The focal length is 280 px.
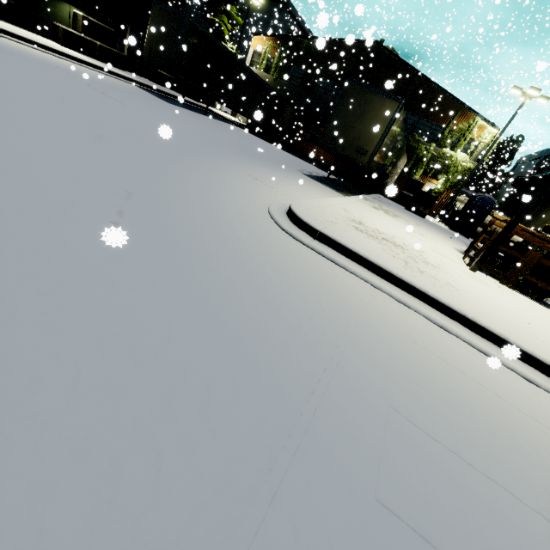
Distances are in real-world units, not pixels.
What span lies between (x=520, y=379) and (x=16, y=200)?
6.36 m

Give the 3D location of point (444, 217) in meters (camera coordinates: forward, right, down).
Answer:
(24.97, 15.41, -5.19)

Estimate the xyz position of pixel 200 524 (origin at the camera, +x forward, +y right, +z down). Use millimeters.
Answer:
(1228, -332, 1114)

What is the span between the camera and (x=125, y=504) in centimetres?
118

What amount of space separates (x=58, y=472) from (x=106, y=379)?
47 cm

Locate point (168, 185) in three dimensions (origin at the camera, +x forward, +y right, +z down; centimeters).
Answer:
(460, -179, -150)

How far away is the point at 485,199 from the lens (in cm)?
1858

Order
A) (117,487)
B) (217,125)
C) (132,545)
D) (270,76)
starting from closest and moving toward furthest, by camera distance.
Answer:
(132,545) → (117,487) → (217,125) → (270,76)

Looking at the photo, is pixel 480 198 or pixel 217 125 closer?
pixel 217 125

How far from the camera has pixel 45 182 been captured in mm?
3119

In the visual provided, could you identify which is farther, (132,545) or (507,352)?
(507,352)

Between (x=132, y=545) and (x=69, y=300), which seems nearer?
(x=132, y=545)

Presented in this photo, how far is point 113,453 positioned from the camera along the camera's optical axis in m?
1.32

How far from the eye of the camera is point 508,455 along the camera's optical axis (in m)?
2.41

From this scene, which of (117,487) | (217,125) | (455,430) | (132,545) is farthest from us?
(217,125)

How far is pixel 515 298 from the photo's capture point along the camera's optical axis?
23.4ft

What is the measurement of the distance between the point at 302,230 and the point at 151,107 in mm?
10480

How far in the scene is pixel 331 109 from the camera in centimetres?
2588

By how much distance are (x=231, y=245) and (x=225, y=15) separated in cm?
3527

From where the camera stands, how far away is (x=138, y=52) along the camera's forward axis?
11.4 metres

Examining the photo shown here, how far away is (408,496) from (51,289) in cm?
274

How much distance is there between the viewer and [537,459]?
2529 mm

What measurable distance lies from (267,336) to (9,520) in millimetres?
1734
